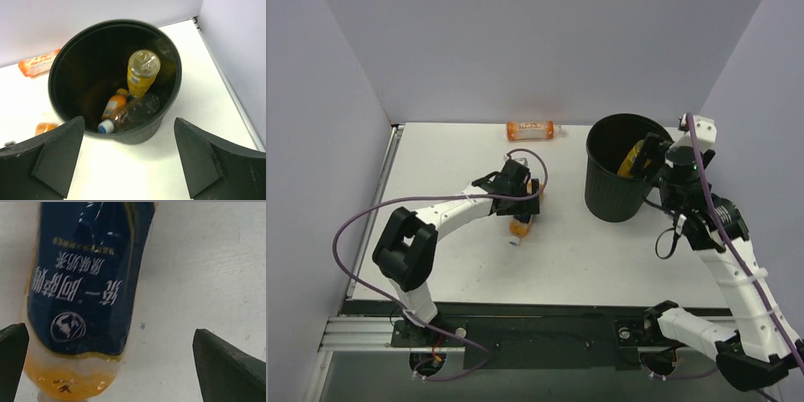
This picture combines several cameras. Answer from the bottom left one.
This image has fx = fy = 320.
Laterally, the dark blue label at pixel (88, 261) lies away from the gripper tips by 0.4in to the left.
Depth-wise, along the approach, the dark blue label at pixel (88, 261) lies in front of the fingers by 1.0in.
